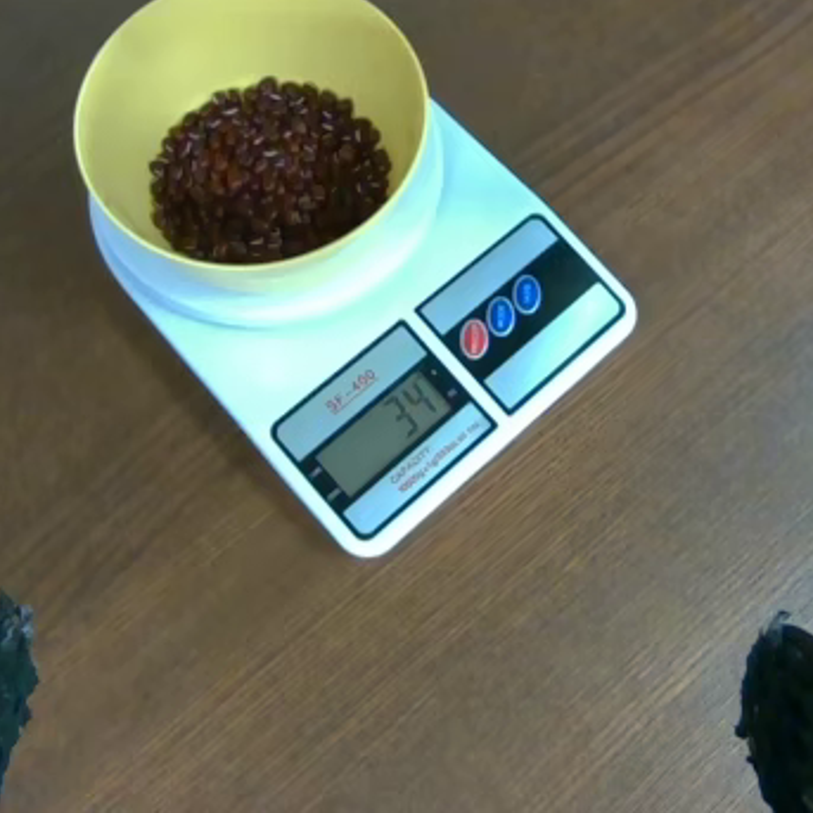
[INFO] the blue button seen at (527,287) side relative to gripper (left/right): right
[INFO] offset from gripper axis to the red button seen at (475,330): right: 3 cm; down: 4 cm
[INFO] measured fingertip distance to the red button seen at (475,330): 22 cm
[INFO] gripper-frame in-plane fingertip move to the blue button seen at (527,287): right: 5 cm; down: 3 cm
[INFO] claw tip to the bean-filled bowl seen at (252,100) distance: 26 cm
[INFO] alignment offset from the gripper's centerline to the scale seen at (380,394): left: 1 cm; down: 6 cm
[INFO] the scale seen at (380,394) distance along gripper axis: 19 cm
